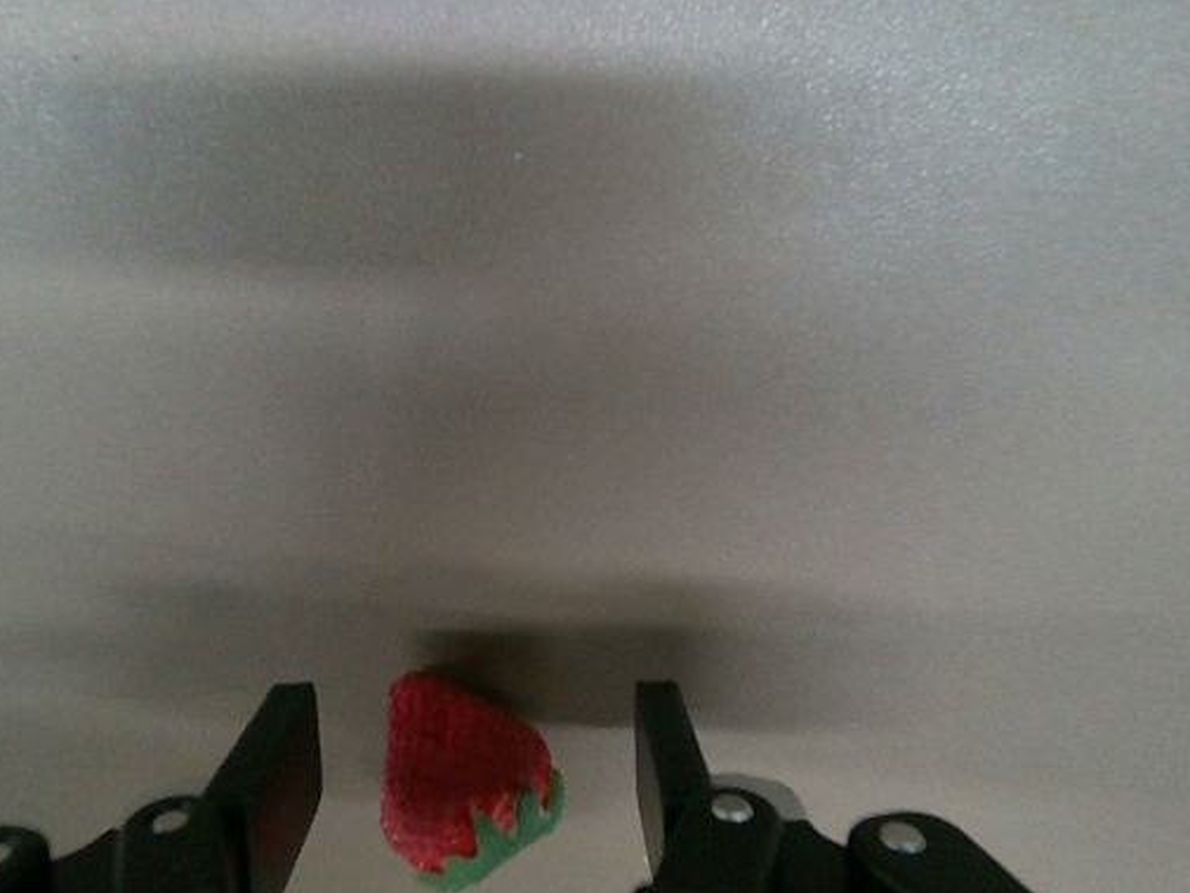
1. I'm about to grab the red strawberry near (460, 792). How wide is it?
around 3.1 centimeters
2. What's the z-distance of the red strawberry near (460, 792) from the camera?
around 15.3 centimeters
